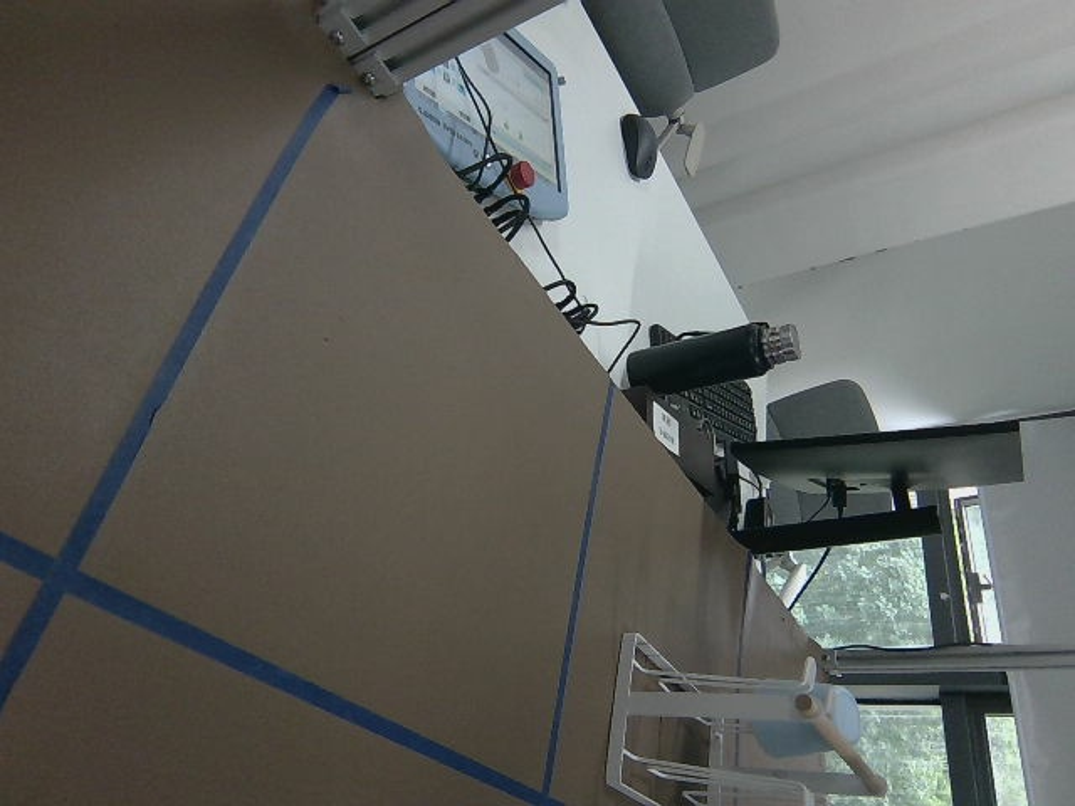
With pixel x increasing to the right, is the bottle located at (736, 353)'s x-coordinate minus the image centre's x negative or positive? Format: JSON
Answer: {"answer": "positive"}
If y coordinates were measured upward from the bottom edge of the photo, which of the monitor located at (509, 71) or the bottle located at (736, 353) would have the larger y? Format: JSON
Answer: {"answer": "the monitor"}
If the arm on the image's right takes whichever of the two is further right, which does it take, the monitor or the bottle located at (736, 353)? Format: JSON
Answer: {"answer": "the bottle"}
